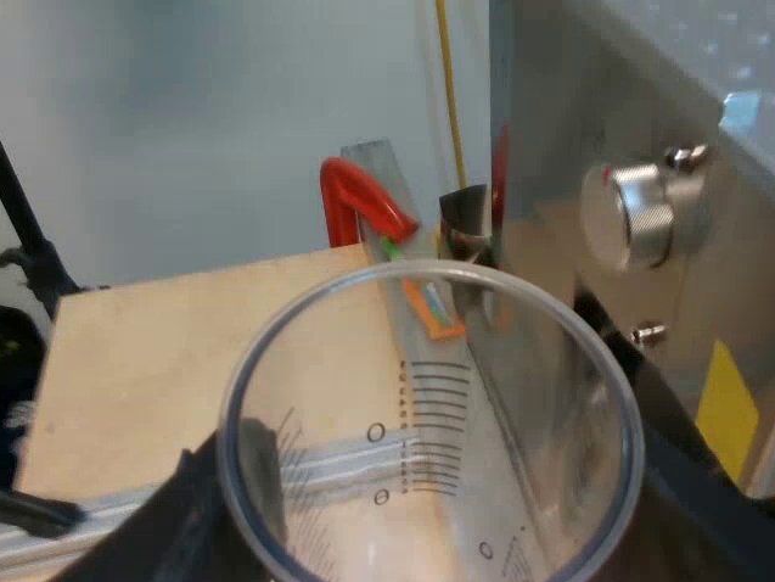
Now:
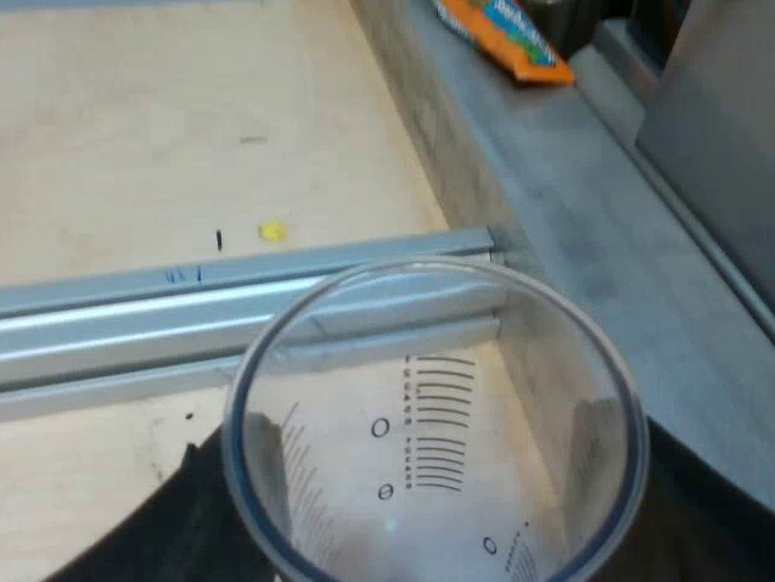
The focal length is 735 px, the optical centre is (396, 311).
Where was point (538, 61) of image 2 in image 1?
[444, 326]
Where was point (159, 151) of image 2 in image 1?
hidden
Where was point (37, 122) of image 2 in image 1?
[185, 362]
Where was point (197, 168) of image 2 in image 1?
hidden
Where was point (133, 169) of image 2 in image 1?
hidden
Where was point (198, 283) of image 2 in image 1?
hidden
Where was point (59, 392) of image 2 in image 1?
hidden
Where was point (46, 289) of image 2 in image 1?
hidden
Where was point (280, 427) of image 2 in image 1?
moved
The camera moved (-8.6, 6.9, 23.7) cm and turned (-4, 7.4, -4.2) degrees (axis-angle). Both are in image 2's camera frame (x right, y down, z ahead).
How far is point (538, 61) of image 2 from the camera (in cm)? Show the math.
Match in image 1: (444, 326)
Lens distortion: small
Corrected for the turn = (444, 326) rotated by (4, -7.4, 4.2) degrees = (350, 275)
Disparity in y = 275 - 61 = 214 px
Pixels from centre = 275 - 311 = -36 px
Depth = (focal length · move down - pixels from centre · move ahead) / disparity = (735 · 6.9 - (-36) · 23.7) / 214 = (5071.5 - (-853.2)) / 214 = 5924.7 / 214 = 27.7 cm
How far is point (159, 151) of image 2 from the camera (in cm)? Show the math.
Match in image 1: hidden, so can't triangulate
Estimated depth ≈ 32.4 cm
